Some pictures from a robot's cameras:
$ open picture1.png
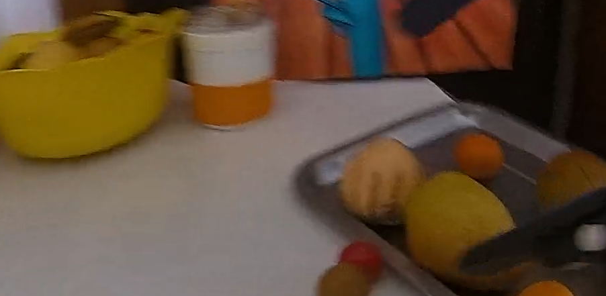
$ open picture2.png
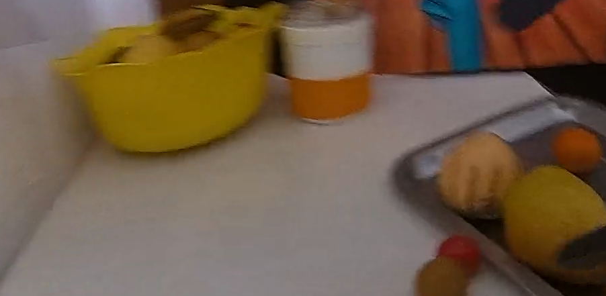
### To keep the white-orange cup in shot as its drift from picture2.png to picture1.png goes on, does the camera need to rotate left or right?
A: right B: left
B: left

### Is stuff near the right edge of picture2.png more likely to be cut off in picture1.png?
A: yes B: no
B: no

